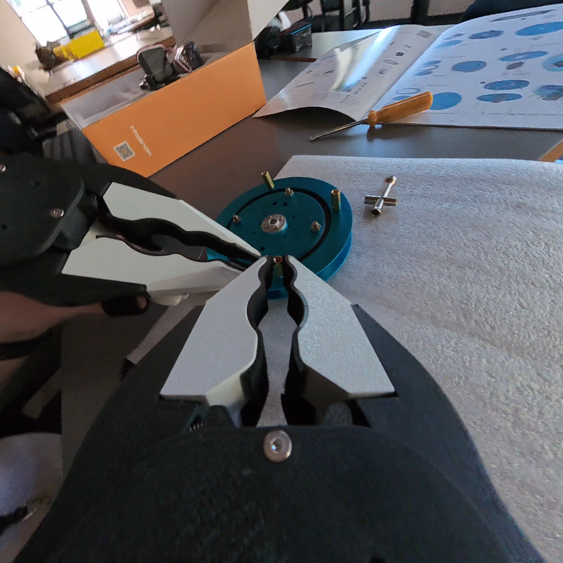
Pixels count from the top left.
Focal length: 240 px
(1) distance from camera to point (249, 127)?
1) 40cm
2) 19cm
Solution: 1)
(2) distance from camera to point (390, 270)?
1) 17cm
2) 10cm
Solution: 1)
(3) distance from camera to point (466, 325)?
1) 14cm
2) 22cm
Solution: 1)
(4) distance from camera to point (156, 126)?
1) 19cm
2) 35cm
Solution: 2)
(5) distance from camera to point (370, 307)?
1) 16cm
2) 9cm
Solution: 1)
